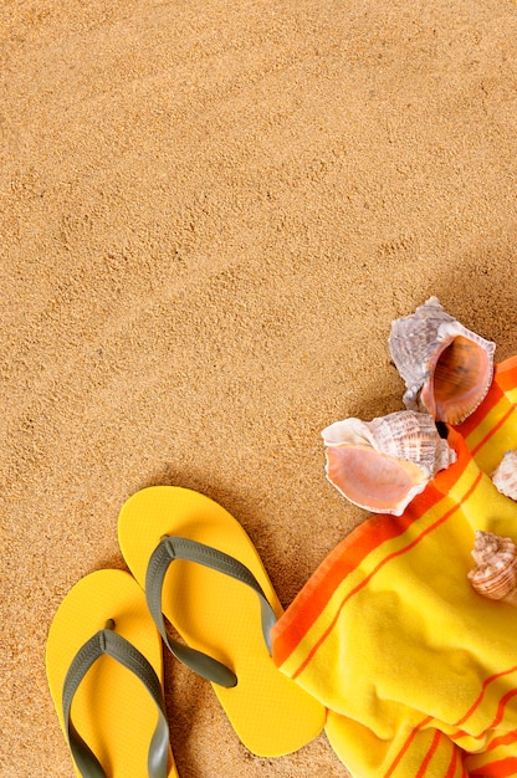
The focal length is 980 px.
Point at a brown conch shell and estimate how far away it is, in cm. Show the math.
Position in the image: (384, 459)
Edges: (326, 467), (452, 449)
Apparent size = sqrt((452 - 326)^2 + (467 - 449)^2) = 127 px
True size ≈ 11.2 cm
Depth = focal length * true size / apparent size = 980 * 11.2 / 127 = 86.4 cm
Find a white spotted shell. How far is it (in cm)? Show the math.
Position in the image: (441, 363)
Edges: (413, 313), (470, 413)
Apparent size = sqrt((470 - 413)^2 + (413 - 313)^2) = 115 px
True size ≈ 10.2 cm
Depth = focal length * true size / apparent size = 980 * 10.2 / 115 = 86.9 cm
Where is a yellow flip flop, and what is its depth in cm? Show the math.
Position in the image: (218, 610)
Edges: (148, 489), (295, 750)
Apparent size = sqrt((295 - 148)^2 + (750 - 489)^2) = 300 px
True size ≈ 26.8 cm
Depth = focal length * true size / apparent size = 980 * 26.8 / 300 = 87.5 cm
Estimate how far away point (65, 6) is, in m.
0.938
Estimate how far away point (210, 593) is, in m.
0.888
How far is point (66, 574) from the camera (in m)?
0.887
